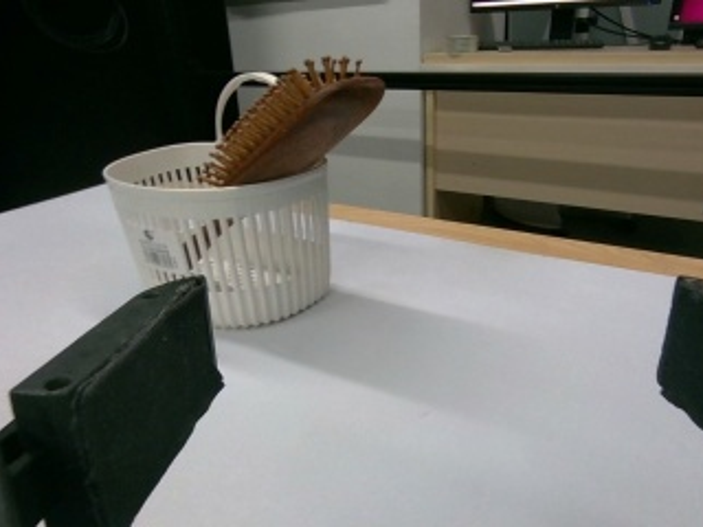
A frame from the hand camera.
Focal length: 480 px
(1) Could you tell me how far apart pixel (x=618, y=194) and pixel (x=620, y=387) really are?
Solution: 122.9 cm
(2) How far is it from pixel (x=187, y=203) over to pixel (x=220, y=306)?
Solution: 7.3 cm
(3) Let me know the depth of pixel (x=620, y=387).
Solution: 24.8 cm
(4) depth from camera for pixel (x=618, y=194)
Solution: 128.3 cm
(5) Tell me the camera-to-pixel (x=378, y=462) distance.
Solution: 22.0 cm
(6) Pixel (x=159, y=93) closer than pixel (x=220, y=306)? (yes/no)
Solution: no
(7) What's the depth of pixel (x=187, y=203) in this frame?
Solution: 28.8 cm
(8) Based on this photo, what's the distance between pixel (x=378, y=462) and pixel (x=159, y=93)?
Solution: 166.3 cm
